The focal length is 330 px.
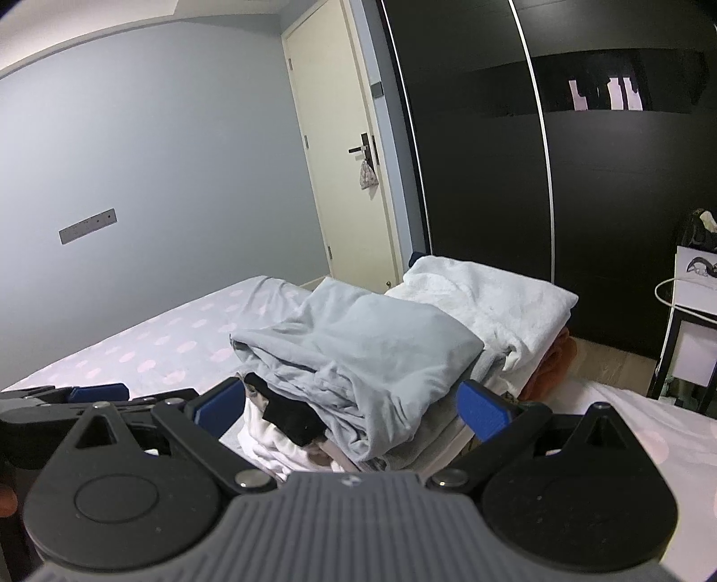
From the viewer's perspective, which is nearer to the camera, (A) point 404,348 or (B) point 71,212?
(A) point 404,348

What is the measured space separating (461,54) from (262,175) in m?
1.582

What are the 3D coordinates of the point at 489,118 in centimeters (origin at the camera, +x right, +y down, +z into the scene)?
(62.5, -83.4, 127.9)

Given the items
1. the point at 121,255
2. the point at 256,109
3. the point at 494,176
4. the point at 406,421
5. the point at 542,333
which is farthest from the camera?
the point at 256,109

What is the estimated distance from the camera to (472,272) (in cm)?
57.6

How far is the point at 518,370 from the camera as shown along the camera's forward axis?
38.8 cm

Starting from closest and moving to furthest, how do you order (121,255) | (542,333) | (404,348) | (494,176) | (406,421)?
1. (406,421)
2. (404,348)
3. (542,333)
4. (494,176)
5. (121,255)

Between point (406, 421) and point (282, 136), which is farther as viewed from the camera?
point (282, 136)

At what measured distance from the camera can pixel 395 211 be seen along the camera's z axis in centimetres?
192.6

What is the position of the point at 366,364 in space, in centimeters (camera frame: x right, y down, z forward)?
(1.4, 6.4, 33.1)

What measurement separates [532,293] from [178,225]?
210.9 centimetres

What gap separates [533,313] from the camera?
0.461 m

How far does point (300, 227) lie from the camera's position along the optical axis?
2.509 meters

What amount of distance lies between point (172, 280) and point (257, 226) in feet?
2.355

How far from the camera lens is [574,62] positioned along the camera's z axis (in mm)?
833

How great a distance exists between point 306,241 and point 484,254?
1418mm

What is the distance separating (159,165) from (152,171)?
0.202 feet

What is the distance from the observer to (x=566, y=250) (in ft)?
4.098

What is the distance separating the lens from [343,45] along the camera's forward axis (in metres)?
1.618

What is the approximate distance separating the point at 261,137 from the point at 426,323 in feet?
7.540

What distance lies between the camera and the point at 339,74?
1.763 meters

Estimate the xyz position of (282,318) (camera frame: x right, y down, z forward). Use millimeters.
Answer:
(-220, 55, 1035)

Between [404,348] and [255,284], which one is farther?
[255,284]
